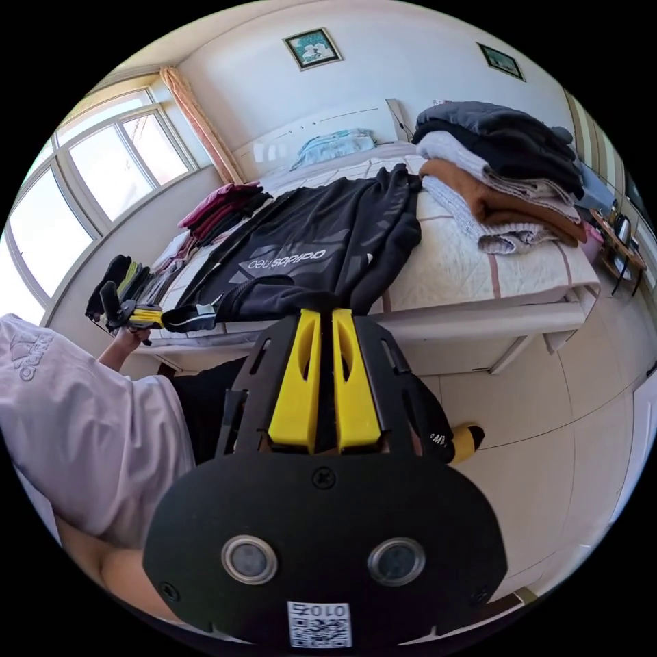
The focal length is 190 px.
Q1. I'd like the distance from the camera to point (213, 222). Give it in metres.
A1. 0.788 metres

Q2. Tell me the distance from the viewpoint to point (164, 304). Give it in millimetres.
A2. 696 millimetres

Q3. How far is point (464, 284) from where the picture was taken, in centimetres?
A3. 31.8 centimetres

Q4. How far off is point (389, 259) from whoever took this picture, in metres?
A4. 0.350 metres

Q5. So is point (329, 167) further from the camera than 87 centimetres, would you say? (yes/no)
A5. Yes

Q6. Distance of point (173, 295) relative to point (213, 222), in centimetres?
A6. 42.7 centimetres

